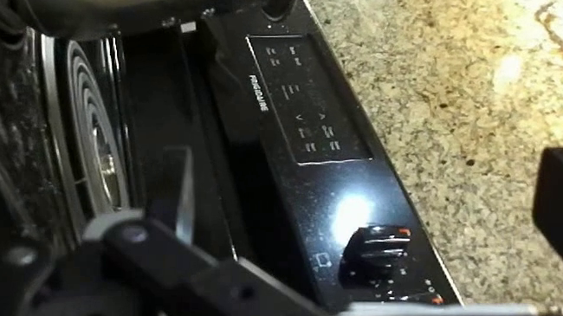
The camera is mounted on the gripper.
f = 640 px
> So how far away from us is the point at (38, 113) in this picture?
32.9 cm.
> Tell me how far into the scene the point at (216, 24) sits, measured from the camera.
83.7 cm.
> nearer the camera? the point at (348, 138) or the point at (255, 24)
The point at (348, 138).
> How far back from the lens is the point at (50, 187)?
32.1 cm.
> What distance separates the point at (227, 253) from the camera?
61.2 cm.
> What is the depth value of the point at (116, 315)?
11.5 cm.
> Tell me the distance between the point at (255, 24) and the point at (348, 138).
23.0 cm.
